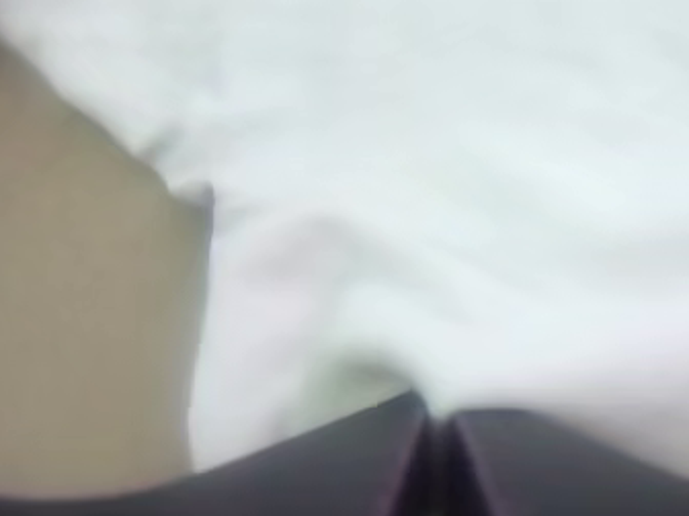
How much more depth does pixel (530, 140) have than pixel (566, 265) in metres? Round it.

0.03m

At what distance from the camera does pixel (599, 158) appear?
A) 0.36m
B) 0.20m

B)

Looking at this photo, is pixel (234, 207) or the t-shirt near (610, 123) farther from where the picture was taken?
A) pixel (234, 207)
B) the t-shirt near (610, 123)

A)

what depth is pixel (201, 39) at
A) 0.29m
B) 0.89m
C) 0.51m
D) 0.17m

A)

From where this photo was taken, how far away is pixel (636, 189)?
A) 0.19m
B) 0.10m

A)

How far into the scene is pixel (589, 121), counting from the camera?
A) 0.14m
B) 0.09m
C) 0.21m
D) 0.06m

C)

